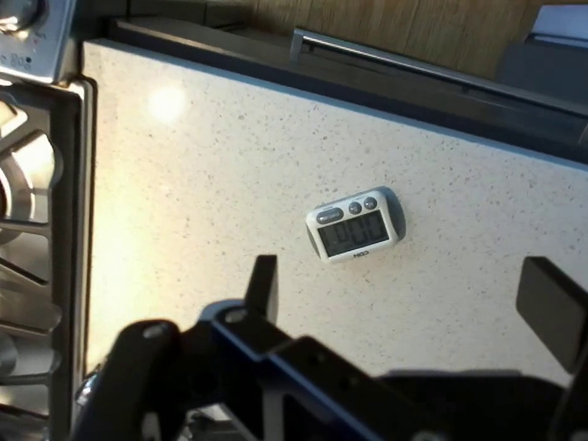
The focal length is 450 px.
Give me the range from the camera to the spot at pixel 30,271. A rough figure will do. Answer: ~51 cm.
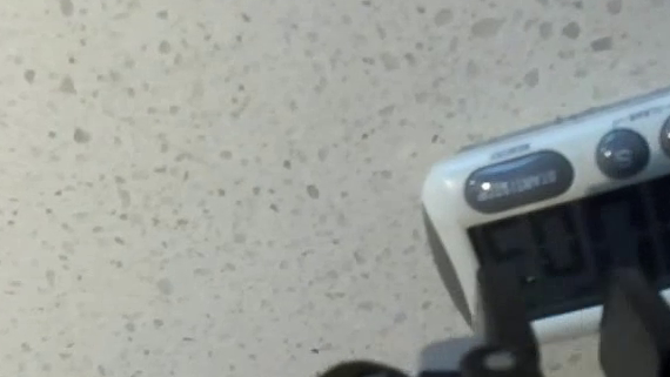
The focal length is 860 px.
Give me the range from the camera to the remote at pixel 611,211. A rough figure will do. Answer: ~20 cm.
